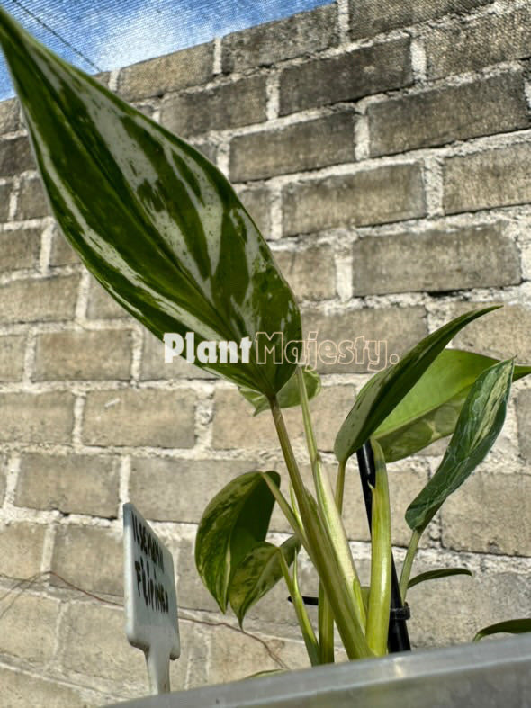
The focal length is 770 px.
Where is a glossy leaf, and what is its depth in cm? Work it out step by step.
Location: (465, 442)
Endpoints: (417, 530), (512, 361)
Apparent span = √((512 - 417)² + (530 - 361)²) = 194 px
Real span ≈ 9.0 cm
Depth = focal length · real span / apparent span = 770 · 9.0 / 194 = 35.7 cm
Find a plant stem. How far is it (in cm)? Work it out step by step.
Location: (322, 551)
Endpoints: (270, 400), (360, 658)
Apparent span = √((360 - 270)² + (658 - 400)²) = 273 px
Real span ≈ 11.5 cm
Depth = focal length · real span / apparent span = 770 · 11.5 / 273 = 32.4 cm
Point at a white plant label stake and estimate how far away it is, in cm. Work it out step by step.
Location: (150, 598)
Endpoints: (132, 505), (163, 692)
Apparent span = √((163 - 132)² + (692 - 505)²) = 190 px
Real span ≈ 7.4 cm
Depth = focal length · real span / apparent span = 770 · 7.4 / 190 = 30.0 cm
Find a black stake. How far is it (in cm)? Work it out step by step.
Location: (396, 599)
Endpoints: (364, 444), (403, 649)
Apparent span = √((403 - 364)² + (649 - 444)²) = 209 px
Real span ≈ 9.6 cm
Depth = focal length · real span / apparent span = 770 · 9.6 / 209 = 35.4 cm
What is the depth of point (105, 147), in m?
0.273
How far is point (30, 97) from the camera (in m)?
0.262
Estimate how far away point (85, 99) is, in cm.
26.5
